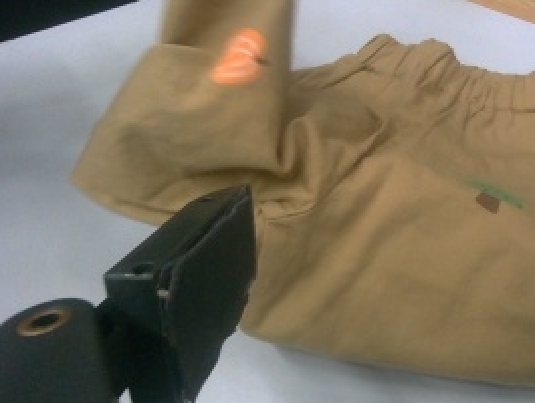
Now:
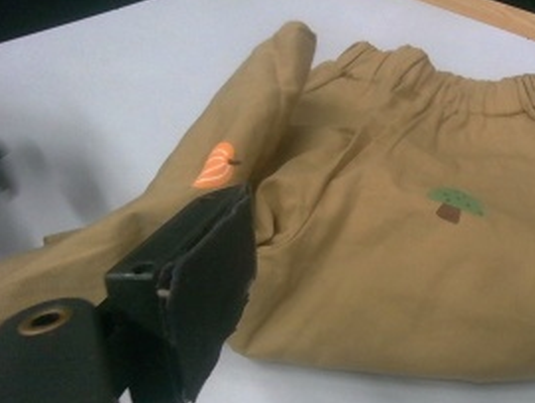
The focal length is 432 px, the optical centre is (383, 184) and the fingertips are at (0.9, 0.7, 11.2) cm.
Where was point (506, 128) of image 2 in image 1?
out of view
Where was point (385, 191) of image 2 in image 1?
[408, 188]
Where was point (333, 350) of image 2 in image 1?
[352, 339]
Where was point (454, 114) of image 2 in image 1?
[481, 110]
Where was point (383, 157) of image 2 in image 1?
[407, 155]
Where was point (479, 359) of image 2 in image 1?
[509, 363]
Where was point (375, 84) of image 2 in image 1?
[398, 79]
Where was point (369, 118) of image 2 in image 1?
[393, 114]
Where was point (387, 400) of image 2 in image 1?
[408, 402]
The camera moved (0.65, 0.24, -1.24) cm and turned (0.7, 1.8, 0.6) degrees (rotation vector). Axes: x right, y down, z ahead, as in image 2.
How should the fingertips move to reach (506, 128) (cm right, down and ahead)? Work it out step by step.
In image 1: out of view, so can't triangulate
Depth by eye ~ 30.9 cm
Right of the camera = (x - centre x) * depth / focal length = (506 - 383) * 30.9 / 432 = 8.8 cm
Down from the camera = (y - centre y) * depth / focal length = (128 - 184) * 30.9 / 432 = -4.0 cm
From the fingertips = (right, down, depth) - fingertips = (8.8, -4.0, 30.9) - (0.9, 0.7, 11.2) = (7.9, -4.7, 19.7) cm
Would closing now pinch that exact spot? no
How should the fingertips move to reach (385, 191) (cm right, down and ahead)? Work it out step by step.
In image 1: (408, 188)
Lens distortion: small
Corrected for the turn = (408, 188) rotated by (-0.7, -1.8, -0.6) degrees = (394, 193)
Parallax in x = 394 - 385 = 9 px, too small to triangulate
Depth by eye ~ 24.7 cm
Right of the camera = (x - centre x) * depth / focal length = (385 - 383) * 24.7 / 432 = 0.1 cm
Down from the camera = (y - centre y) * depth / focal length = (191 - 184) * 24.7 / 432 = 0.4 cm
From the fingertips = (right, down, depth) - fingertips = (0.1, 0.4, 24.7) - (0.9, 0.7, 11.2) = (-0.8, -0.3, 13.5) cm
Would closing now pinch that exact spot? no
